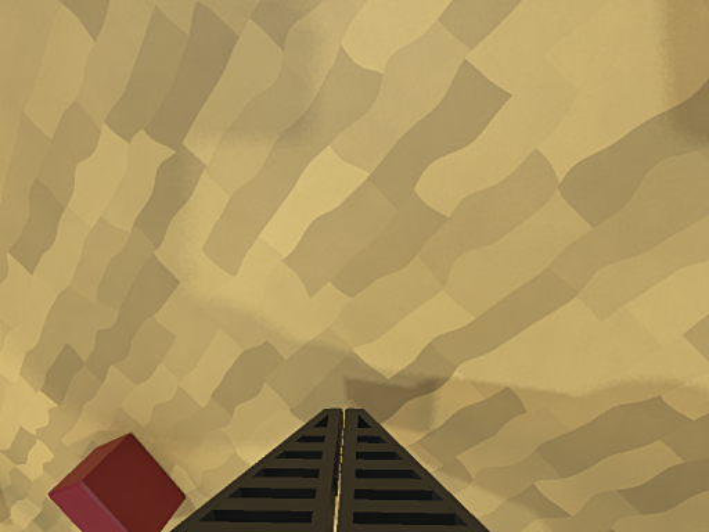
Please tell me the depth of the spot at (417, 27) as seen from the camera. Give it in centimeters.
10.4 cm.
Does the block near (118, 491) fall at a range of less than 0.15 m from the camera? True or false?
False.
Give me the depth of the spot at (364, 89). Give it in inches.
4.5 in.
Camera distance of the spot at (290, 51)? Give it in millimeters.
115 mm.
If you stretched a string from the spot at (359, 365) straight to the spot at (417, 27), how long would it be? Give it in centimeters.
9.7 cm.
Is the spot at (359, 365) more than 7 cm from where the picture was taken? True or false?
True.
